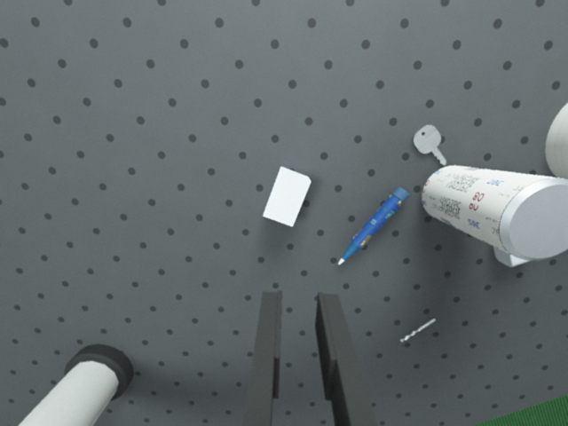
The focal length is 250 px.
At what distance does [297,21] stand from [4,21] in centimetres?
30.6

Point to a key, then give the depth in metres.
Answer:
(429,142), 0.285 metres

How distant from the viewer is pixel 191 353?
1.215ft

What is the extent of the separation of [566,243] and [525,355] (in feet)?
0.962

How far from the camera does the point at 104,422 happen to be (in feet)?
1.337

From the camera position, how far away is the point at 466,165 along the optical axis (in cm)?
29.5

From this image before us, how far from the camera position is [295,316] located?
35.2 centimetres

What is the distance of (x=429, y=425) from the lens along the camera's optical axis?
405mm

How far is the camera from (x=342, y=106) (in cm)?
27.9

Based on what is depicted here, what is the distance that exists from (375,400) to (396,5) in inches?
20.74

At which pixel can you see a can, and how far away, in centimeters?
[502, 209], 19.0 centimeters

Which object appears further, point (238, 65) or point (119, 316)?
point (119, 316)

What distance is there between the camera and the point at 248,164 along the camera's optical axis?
0.297 meters

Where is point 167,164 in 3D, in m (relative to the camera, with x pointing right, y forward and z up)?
(-0.140, 0.297, 0.058)

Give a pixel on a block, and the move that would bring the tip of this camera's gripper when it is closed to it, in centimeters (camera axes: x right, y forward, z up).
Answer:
[287, 196], offset (-0.2, 17.5, 5.3)

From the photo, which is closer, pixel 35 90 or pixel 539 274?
pixel 35 90

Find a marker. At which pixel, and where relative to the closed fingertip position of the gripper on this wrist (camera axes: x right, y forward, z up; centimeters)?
(376, 222), offset (10.6, 20.6, 2.4)

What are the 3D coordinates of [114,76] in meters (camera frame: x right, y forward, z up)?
(-0.185, 0.272, 0.149)

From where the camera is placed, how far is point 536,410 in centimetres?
142.3

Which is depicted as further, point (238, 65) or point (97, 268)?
point (97, 268)

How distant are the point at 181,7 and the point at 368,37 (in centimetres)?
19.6
